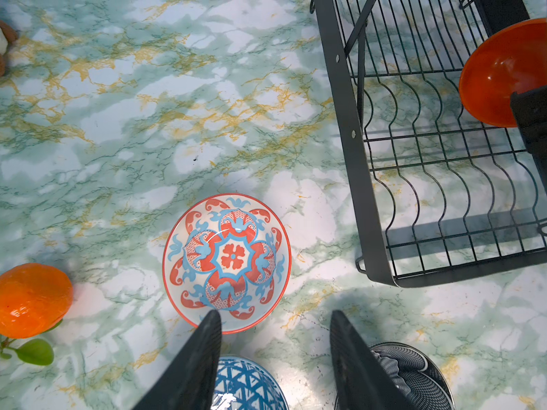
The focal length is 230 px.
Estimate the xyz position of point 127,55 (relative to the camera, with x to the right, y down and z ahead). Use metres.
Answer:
(-0.202, -0.194, 0.305)

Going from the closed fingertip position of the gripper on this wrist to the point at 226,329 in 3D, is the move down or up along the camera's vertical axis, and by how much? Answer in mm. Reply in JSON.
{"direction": "down", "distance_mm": 62}

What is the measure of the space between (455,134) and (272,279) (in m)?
0.33

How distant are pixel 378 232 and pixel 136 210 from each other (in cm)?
27.6

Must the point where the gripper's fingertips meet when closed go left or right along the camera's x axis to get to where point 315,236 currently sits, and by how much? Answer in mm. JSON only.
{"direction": "right", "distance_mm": 55}

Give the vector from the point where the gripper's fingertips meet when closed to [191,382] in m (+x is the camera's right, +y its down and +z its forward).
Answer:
(-0.022, 0.001, -0.031)

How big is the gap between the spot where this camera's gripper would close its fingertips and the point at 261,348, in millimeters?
201

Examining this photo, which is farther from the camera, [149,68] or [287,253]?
[149,68]

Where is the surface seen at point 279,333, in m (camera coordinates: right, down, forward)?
(0.007, 0.138, 0.273)

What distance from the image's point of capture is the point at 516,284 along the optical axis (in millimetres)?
314

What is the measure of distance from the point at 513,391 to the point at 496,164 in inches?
10.79

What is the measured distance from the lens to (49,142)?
279 mm

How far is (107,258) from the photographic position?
266 millimetres

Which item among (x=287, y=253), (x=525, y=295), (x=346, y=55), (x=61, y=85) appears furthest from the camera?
(x=525, y=295)

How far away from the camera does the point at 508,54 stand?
0.28m

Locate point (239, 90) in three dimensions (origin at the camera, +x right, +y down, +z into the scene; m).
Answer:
(-0.048, -0.153, 0.317)

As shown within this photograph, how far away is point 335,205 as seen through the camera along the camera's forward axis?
305 mm

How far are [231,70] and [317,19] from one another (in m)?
0.16

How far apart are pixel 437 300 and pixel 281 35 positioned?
407mm

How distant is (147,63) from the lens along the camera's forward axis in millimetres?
307

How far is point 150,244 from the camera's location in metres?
0.27

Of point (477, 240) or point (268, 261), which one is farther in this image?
point (477, 240)

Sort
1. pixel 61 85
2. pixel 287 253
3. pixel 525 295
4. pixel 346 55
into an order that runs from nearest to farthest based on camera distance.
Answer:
pixel 287 253 < pixel 346 55 < pixel 61 85 < pixel 525 295

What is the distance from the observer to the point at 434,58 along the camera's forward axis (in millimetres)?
359

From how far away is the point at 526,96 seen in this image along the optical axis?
0.20 meters

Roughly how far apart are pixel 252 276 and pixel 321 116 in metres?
0.22

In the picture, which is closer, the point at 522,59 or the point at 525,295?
the point at 522,59
